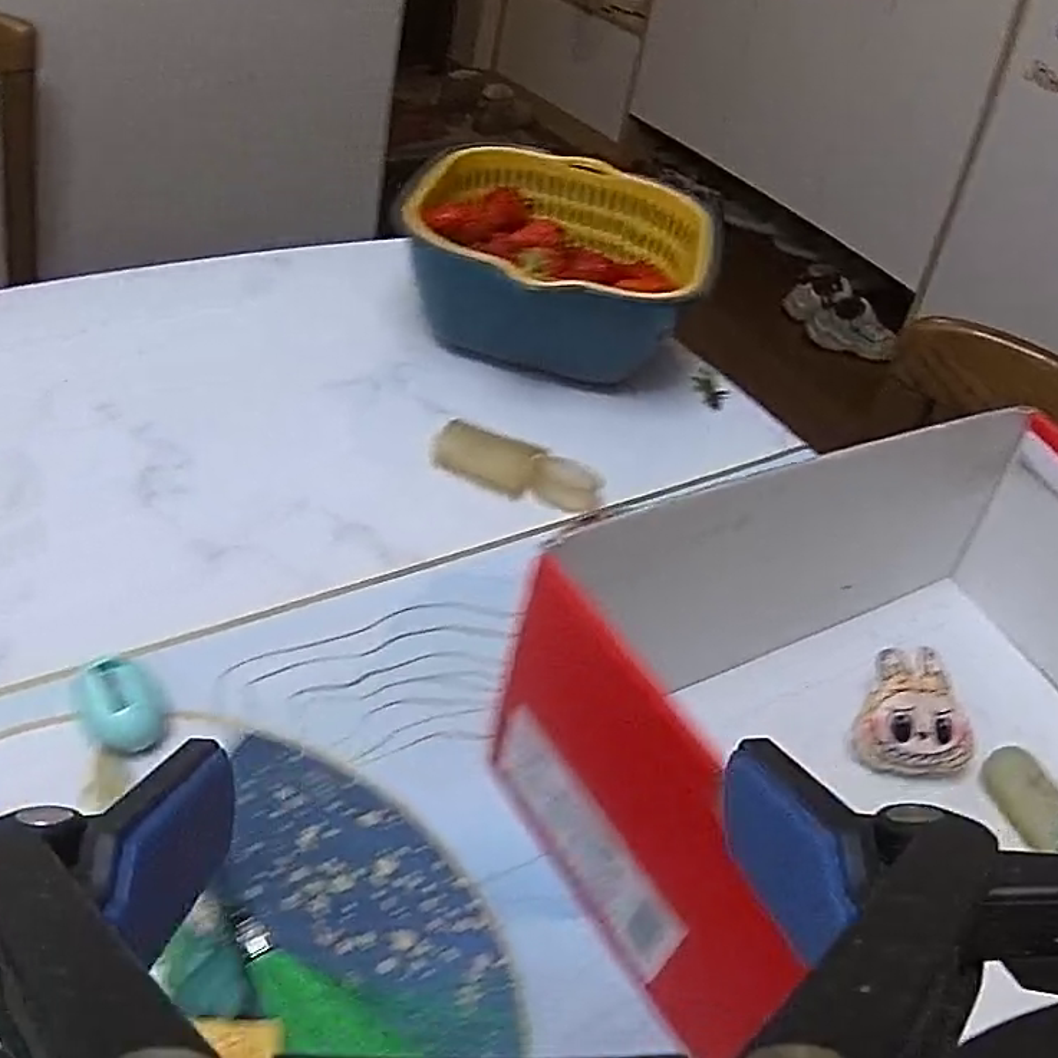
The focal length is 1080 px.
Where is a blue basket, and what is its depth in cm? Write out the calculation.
Location: (576, 332)
Opposite edges: (407, 227), (695, 298)
Span in the image = √((695 − 407)² + (298 − 227)²) = 297 px
True span ≈ 15.6 cm
Depth = focal length × true span / span in the image = 1080 × 15.6 / 297 = 56.7 cm
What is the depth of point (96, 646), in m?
0.410
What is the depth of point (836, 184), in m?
2.257
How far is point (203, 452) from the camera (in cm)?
51.1
